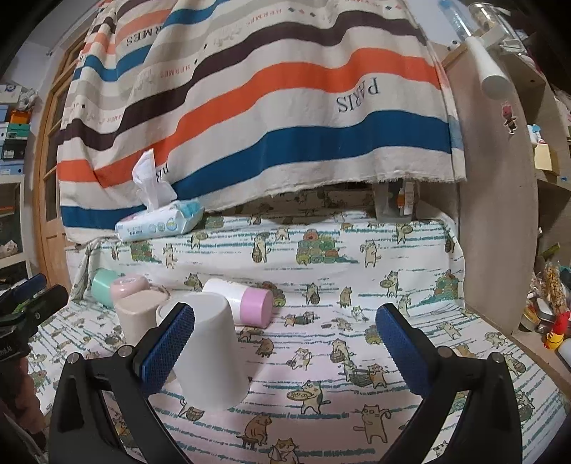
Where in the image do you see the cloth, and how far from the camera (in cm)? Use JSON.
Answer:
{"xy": [410, 271], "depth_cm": 38.0}

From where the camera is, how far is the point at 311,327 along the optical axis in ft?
1.102

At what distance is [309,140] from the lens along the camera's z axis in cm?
35.1

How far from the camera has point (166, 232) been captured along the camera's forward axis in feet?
1.360

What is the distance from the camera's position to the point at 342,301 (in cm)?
41.3

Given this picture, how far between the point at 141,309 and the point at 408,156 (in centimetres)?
42.6

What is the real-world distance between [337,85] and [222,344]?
1.554 feet

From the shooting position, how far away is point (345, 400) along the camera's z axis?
0.581 ft

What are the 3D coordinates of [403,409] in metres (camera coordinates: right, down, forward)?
(0.119, 0.170, 0.147)

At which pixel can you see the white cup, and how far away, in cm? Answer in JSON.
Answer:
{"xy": [211, 353], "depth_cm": 16.7}

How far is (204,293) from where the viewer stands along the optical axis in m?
0.219

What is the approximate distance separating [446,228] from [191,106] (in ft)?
2.002

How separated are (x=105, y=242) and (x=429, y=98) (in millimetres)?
827

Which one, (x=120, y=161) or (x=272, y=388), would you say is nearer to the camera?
(x=272, y=388)

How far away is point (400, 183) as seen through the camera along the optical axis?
1.132 ft

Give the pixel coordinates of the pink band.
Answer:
(257,307)

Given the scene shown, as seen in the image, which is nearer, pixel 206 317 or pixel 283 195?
pixel 206 317

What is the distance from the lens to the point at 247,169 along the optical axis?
42.8 cm

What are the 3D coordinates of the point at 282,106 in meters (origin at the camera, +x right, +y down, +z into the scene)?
(-0.005, -0.236, 0.332)

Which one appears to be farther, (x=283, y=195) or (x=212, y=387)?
(x=283, y=195)
